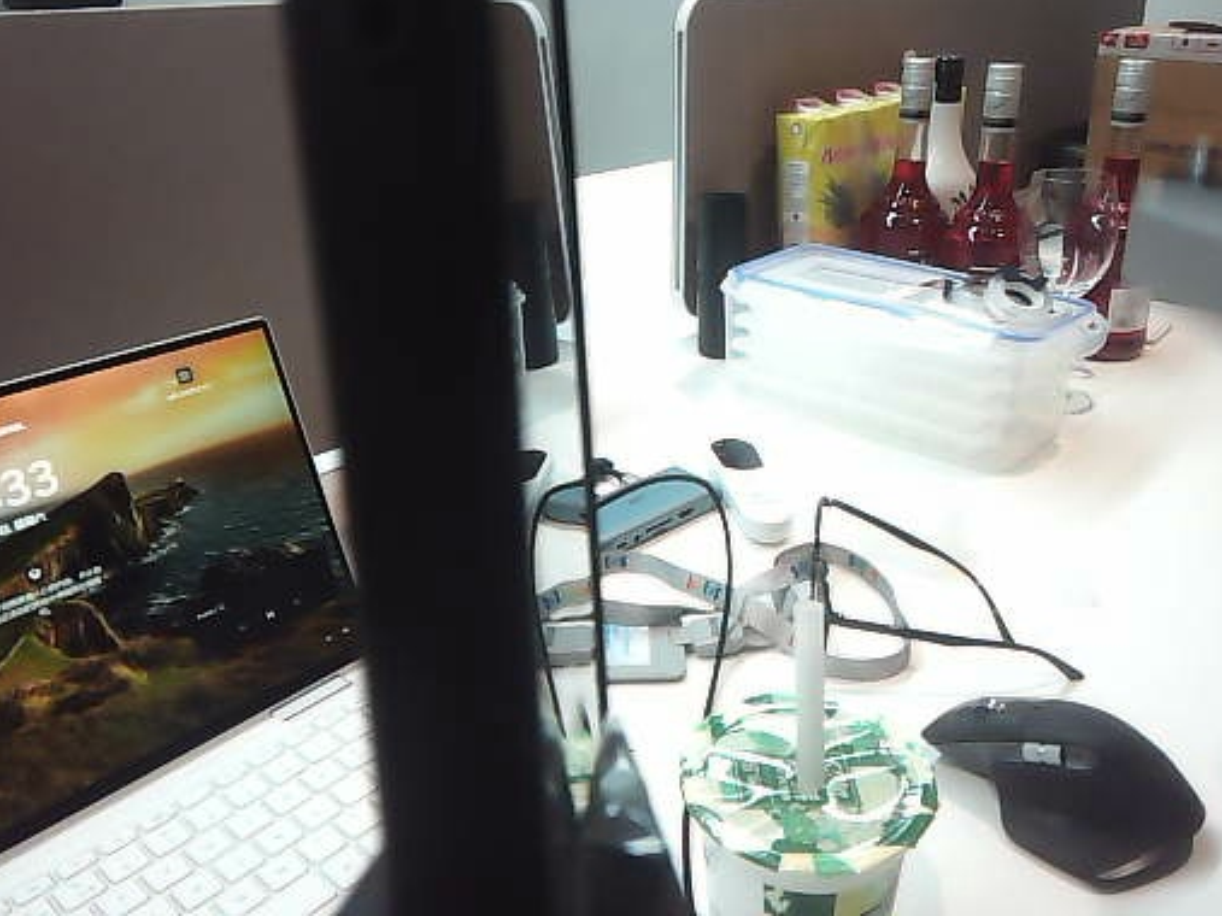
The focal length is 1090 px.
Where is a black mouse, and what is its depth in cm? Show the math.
Pixel: (1097, 801)
Endpoints: (1012, 838), (1126, 724)
Apparent span = √((1126 - 1012)² + (838 - 724)²) = 161 px
Actual span ≈ 7.2 cm
Distance from the camera = focal length × actual span / apparent span = 1090 × 7.2 / 161 = 48.7 cm
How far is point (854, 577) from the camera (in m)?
0.69
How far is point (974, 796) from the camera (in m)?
0.52
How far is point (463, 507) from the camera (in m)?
0.07
